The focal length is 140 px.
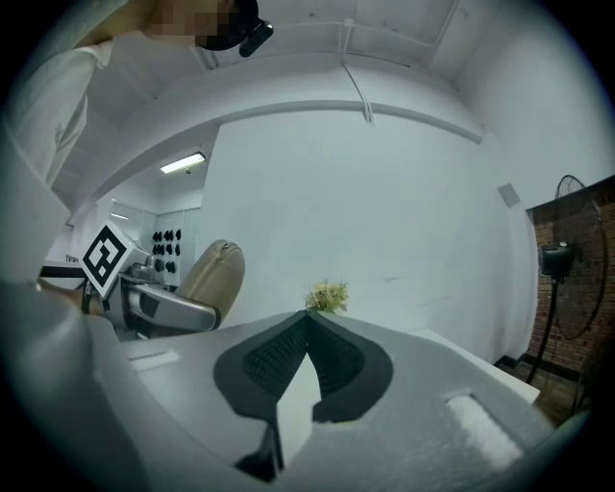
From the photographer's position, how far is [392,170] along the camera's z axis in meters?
0.666

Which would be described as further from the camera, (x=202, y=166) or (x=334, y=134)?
(x=202, y=166)

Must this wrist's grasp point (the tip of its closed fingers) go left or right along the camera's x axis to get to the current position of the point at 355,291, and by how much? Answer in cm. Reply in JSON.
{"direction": "right", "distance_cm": 21.3}

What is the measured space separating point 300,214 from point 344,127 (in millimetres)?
618

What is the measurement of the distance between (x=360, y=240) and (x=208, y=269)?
0.600 metres

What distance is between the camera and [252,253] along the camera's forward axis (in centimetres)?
65.0

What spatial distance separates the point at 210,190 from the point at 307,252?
2.143ft

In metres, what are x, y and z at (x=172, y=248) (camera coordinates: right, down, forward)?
(-3.421, 0.117, 2.896)

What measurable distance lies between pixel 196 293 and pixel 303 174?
693 millimetres

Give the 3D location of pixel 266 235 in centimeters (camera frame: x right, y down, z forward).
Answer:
(-19.0, -3.7, 65.6)

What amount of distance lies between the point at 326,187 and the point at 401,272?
53.3cm

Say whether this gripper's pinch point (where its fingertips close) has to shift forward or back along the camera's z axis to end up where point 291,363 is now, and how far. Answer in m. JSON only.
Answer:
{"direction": "back", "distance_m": 0.030}

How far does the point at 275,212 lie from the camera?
668mm

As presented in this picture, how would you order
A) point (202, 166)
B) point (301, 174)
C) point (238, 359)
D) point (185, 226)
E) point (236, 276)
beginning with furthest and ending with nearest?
1. point (185, 226)
2. point (202, 166)
3. point (301, 174)
4. point (236, 276)
5. point (238, 359)

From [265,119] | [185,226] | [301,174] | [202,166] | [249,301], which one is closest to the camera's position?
[249,301]

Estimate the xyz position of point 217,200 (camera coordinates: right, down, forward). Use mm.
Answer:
(-490, -237, 701)

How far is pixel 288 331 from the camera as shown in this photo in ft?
0.249

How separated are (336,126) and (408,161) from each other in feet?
1.539

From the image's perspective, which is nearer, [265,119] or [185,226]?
[265,119]

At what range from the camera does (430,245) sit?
604mm

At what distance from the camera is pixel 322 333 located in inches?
3.04

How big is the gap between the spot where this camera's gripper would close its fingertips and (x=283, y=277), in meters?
0.539

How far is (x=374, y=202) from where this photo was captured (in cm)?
64.9

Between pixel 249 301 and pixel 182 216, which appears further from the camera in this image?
pixel 182 216

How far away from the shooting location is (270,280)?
2.065 feet

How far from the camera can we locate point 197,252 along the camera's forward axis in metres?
0.670

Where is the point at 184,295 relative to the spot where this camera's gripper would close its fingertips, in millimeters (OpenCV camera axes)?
(-127, 3, 19)
